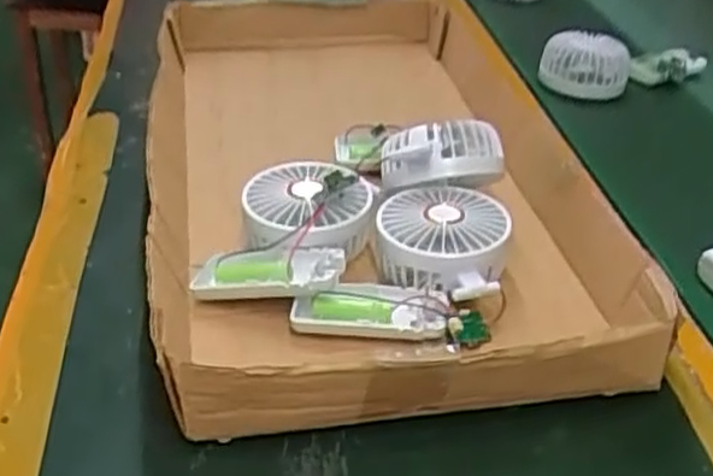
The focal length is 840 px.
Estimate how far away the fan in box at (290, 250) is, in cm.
54.6
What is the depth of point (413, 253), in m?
0.512
